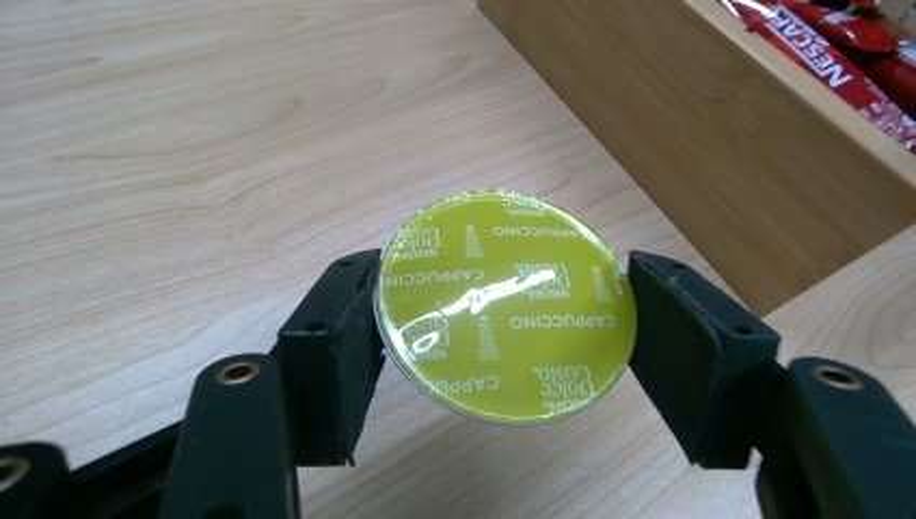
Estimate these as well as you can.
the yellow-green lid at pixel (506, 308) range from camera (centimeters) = 8.0
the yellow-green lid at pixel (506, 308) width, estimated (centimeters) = 4.6
